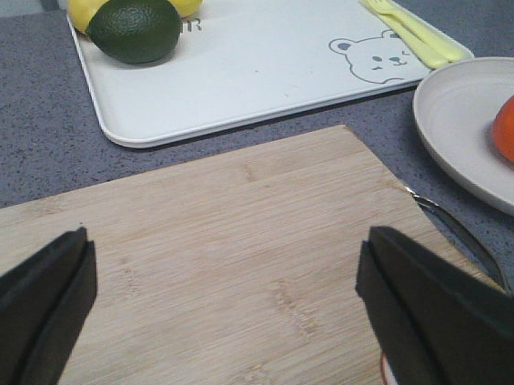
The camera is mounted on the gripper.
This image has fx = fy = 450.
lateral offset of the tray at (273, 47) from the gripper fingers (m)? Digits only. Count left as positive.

-0.054

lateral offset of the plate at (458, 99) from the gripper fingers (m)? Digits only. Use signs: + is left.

-0.216

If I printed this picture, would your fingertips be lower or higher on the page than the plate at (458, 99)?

lower

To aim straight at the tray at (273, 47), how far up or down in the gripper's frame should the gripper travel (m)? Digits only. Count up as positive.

0.011

